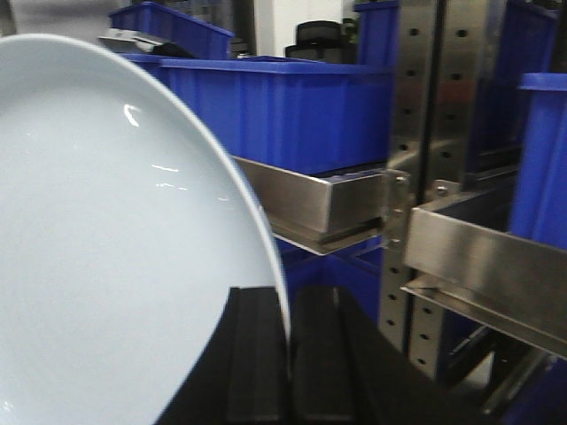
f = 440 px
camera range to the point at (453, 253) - 47.4 centimeters
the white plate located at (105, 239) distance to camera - 16.5 centimeters
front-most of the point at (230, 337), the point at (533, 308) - the point at (230, 337)
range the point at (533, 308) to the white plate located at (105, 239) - 40.7 centimeters
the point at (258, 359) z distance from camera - 8.3 centimeters
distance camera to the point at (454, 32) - 54.0 centimeters
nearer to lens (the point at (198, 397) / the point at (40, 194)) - the point at (198, 397)
